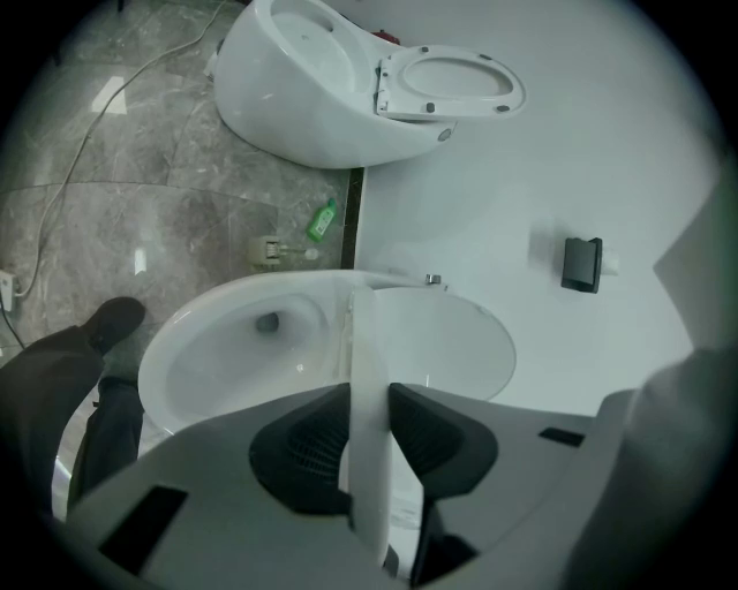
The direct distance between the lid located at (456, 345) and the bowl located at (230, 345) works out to 0.612 metres.
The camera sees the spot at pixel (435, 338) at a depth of 0.430 metres.
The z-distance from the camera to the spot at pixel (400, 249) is 0.776 metres.
